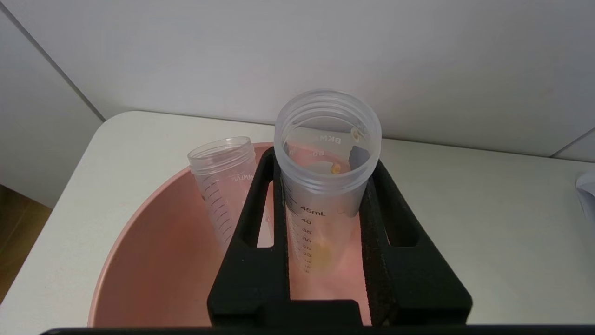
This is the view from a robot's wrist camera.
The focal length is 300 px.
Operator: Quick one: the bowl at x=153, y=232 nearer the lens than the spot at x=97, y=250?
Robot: yes
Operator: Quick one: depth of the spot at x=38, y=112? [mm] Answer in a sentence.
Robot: In camera coordinates, the spot at x=38, y=112 has a depth of 290 millimeters.
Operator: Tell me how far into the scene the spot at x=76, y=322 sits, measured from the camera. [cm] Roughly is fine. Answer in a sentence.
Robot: The distance between the lens and the spot at x=76, y=322 is 19 centimeters.
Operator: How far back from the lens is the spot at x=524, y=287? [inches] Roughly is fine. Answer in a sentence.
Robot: Looking through the camera, the spot at x=524, y=287 is about 8 inches away.
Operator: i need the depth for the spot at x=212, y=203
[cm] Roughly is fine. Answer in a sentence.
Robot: The z-distance from the camera to the spot at x=212, y=203 is 14 centimeters.
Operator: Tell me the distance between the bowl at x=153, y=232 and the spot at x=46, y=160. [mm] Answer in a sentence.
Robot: The Euclidean distance from the bowl at x=153, y=232 to the spot at x=46, y=160 measures 385 millimeters.
